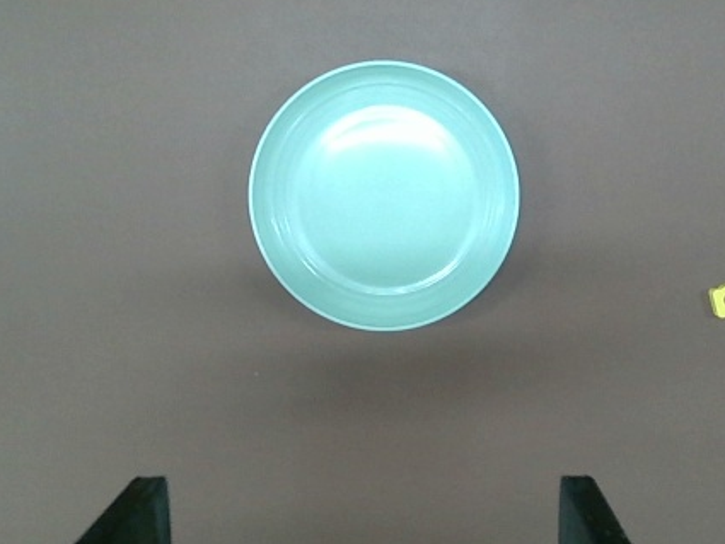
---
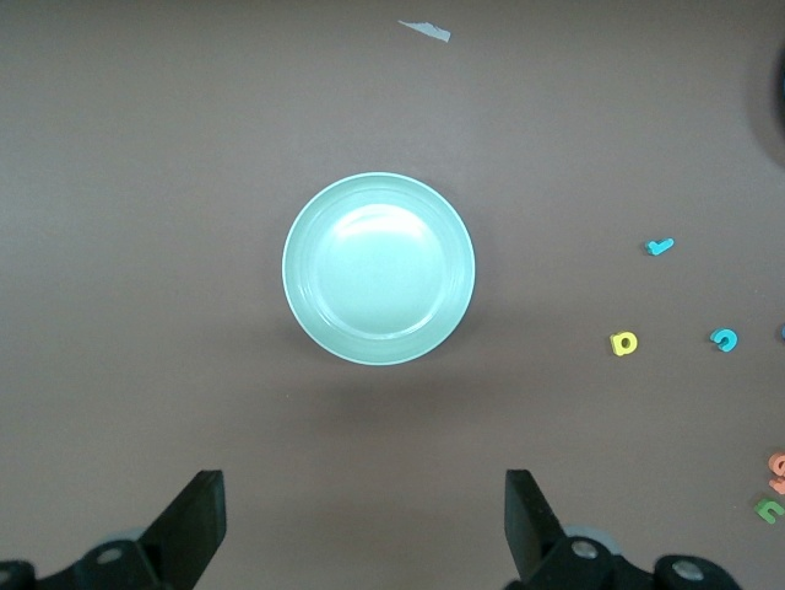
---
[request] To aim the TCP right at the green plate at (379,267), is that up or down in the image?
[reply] For the jaws to point directly at the green plate at (379,267), the camera frame direction is up.
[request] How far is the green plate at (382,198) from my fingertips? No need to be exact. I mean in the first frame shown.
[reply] The green plate at (382,198) sits 35 centimeters from the gripper's fingertips.
